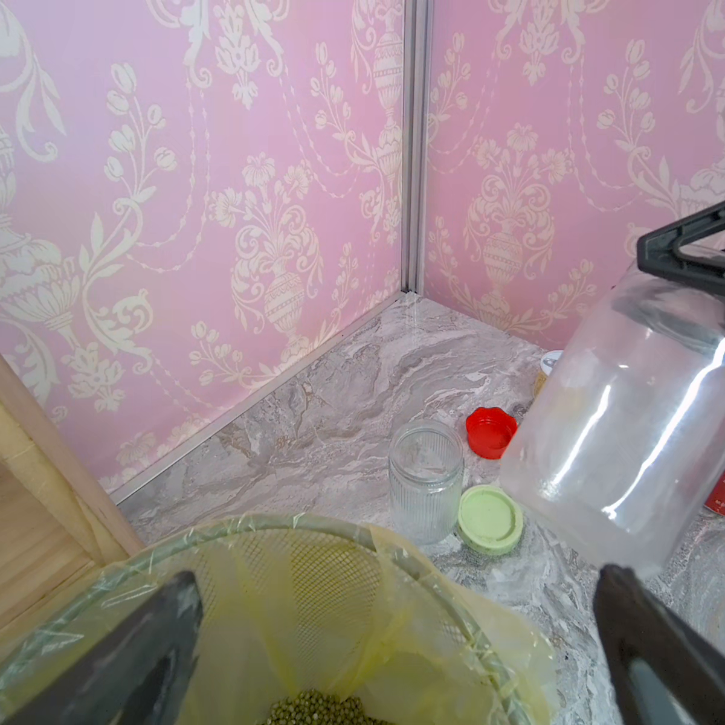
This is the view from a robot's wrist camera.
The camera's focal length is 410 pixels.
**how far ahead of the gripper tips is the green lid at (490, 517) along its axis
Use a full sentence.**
The remaining forward travel before the fingers are even with the green lid at (490, 517) is 29.7 centimeters.

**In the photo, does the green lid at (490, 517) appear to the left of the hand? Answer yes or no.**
no

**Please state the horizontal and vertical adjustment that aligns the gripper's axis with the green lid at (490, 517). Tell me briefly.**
Shift 11.2 centimeters right and 30.0 centimeters down.

